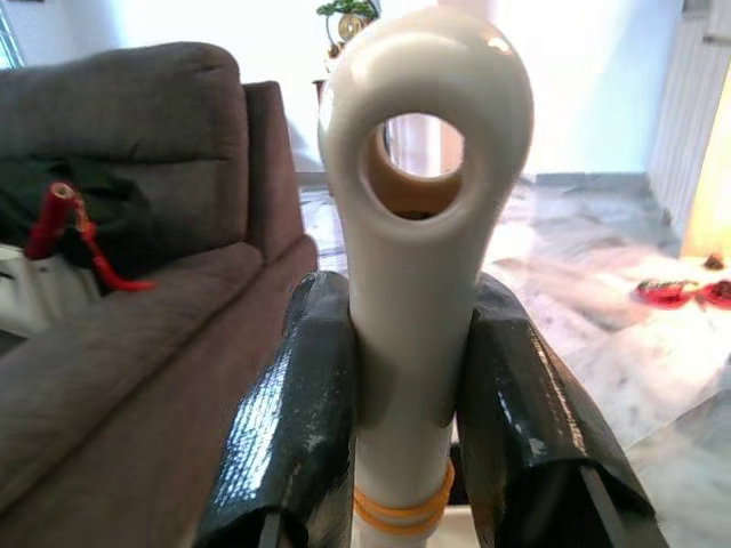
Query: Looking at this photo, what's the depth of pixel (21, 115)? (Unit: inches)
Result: roughly 37.5 inches
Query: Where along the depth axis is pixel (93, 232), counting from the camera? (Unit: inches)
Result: roughly 29.8 inches
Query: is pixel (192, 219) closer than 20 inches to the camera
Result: no
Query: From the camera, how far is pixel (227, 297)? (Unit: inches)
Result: roughly 33.8 inches
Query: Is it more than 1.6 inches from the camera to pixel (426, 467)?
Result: yes
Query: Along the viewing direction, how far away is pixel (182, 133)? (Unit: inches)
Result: roughly 33.7 inches
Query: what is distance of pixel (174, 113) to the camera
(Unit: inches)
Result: roughly 33.5 inches
